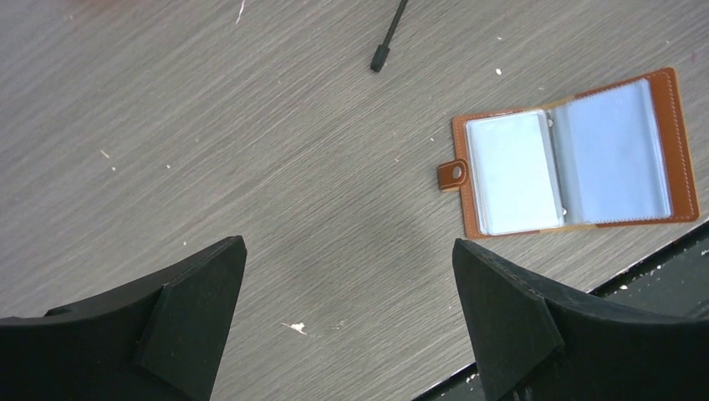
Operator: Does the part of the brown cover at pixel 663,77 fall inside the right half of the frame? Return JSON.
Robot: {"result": "yes"}
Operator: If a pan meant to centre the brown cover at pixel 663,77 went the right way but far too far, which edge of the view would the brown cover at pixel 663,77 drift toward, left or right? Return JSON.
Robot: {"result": "left"}
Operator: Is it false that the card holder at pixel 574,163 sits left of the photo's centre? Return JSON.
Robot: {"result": "yes"}
